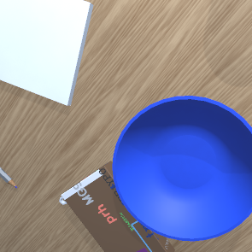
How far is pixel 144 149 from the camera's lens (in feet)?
0.891

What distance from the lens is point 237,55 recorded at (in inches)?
9.60

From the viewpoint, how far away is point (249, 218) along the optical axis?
10.25 inches

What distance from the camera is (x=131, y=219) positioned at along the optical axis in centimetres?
27.8

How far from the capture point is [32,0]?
287mm

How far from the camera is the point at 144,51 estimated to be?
0.269m

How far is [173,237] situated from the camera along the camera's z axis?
245 millimetres

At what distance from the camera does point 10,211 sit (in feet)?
1.154

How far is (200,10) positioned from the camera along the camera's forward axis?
9.78 inches
